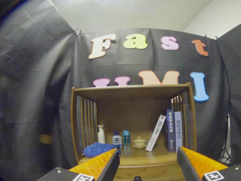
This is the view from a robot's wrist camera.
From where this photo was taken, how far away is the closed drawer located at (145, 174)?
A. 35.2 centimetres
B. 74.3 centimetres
A
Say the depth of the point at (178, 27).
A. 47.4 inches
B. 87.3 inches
B
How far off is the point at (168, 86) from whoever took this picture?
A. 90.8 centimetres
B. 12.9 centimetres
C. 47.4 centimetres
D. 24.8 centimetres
C
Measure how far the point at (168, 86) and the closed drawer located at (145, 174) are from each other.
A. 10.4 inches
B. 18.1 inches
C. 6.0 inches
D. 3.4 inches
B
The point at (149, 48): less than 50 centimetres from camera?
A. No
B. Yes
A
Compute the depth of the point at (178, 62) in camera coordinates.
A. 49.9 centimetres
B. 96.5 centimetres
B
